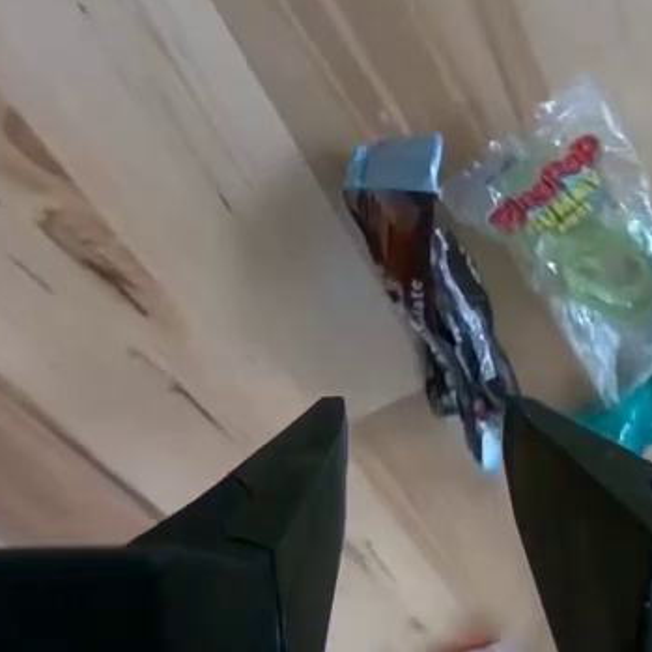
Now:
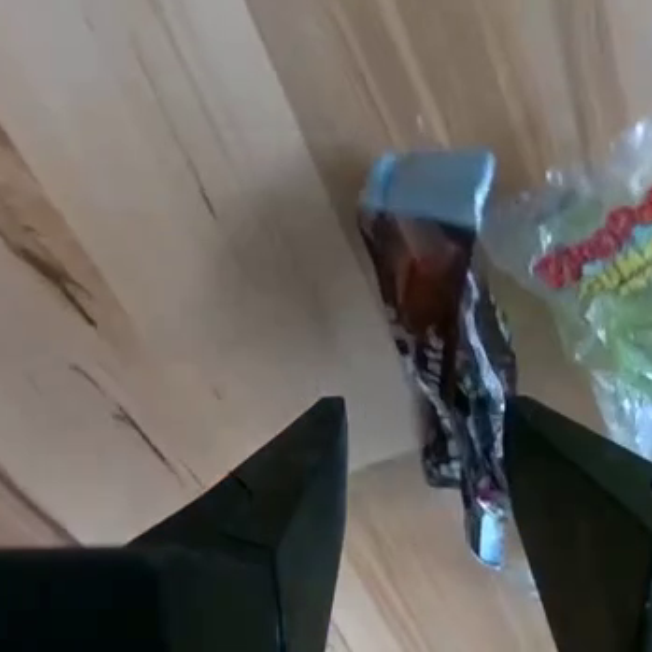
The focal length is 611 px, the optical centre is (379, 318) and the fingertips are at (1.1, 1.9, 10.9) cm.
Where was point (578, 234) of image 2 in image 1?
[520, 188]
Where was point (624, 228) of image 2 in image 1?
[556, 178]
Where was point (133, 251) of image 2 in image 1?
[171, 249]
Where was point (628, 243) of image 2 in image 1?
[560, 190]
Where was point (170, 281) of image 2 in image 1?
[203, 269]
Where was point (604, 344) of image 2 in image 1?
[555, 274]
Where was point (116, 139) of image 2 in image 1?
[147, 160]
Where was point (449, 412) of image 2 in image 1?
[440, 347]
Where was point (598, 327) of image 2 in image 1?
[547, 260]
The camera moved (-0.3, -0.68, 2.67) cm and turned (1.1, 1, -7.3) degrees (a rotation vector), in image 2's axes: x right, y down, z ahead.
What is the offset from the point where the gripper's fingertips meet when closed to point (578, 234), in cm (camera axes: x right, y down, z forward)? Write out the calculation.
Match in image 1: (520, 188)
Lens distortion: small
Corrected for the turn = (520, 188) rotated by (-1.1, -1, 7.3) degrees = (523, 219)
Shift in x = 523 - 578 = -55 px
Pixels from centre = 523 - 379 = 144 px
Depth = (focal length * move right - pixels from centre * move ahead) / shift = (611 * (-0.3) - 144 * 2.67) / (-55) = (-183.3 - 384.48) / (-55) = -567.78 / (-55) = 10.3 cm
Right of the camera = (x - centre x) * depth / focal length = (578 - 379) * 10.3 / 611 = 3.4 cm
Down from the camera = (y - centre y) * depth / focal length = (234 - 318) * 10.3 / 611 = -1.4 cm
From the fingertips = (right, down, depth) - fingertips = (3.4, -1.4, 10.3) - (1.1, 1.9, 10.9) = (2.3, -3.3, -0.6) cm
If I closed now, would that point be between the fingertips? no
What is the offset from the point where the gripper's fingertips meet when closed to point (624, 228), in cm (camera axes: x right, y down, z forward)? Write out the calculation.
Match in image 1: (556, 178)
Lens distortion: small
Corrected for the turn = (556, 178) rotated by (-1.1, -1, 7.3) degrees = (559, 214)
Shift in x = 559 - 624 = -65 px
Pixels from centre = 559 - 379 = 180 px
Depth = (focal length * move right - pixels from centre * move ahead) / shift = (611 * (-0.3) - 180 * 2.67) / (-65) = (-183.3 - 480.6) / (-65) = -663.9 / (-65) = 10.2 cm
Right of the camera = (x - centre x) * depth / focal length = (624 - 379) * 10.2 / 611 = 4.1 cm
Down from the camera = (y - centre y) * depth / focal length = (228 - 318) * 10.2 / 611 = -1.5 cm
From the fingertips = (right, down, depth) - fingertips = (4.1, -1.5, 10.2) - (1.1, 1.9, 10.9) = (3.0, -3.4, -0.7) cm
If I closed now, would that point be between the fingertips? no
